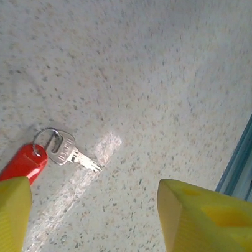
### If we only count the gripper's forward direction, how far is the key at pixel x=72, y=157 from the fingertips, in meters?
0.085 meters

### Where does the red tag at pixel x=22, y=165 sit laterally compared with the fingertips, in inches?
2.0 inches left

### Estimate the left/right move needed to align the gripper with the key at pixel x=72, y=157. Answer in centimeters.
1.7 centimeters left

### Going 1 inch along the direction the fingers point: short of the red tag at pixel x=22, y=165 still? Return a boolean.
true

